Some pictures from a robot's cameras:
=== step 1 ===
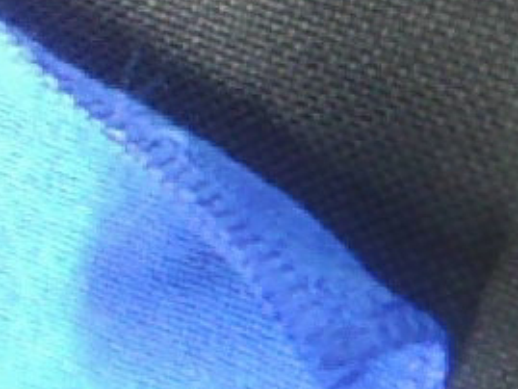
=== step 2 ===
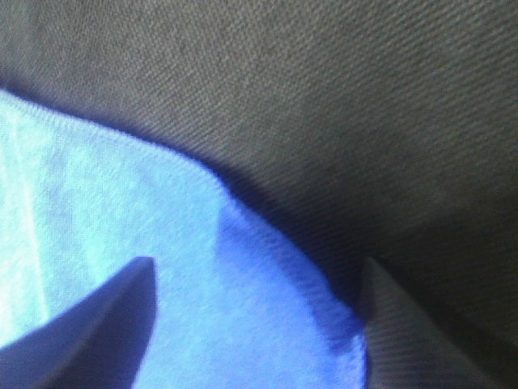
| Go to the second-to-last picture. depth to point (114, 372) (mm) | 134 |
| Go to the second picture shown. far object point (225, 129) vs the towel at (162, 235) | towel at (162, 235) |
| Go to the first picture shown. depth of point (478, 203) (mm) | 111 |
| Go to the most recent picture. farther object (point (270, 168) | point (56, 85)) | point (56, 85) |
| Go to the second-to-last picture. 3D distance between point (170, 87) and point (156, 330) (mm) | 33 |
